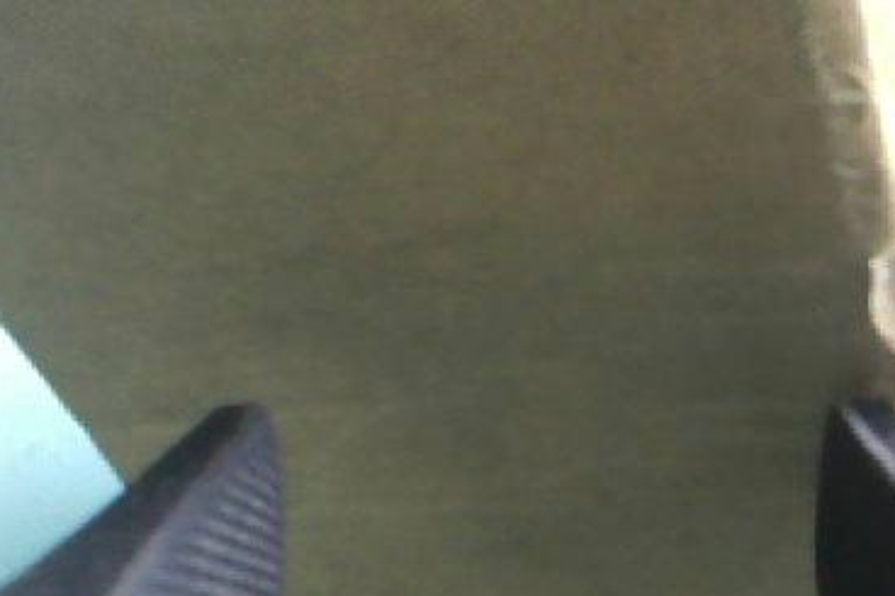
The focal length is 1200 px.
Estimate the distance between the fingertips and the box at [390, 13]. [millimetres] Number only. 50
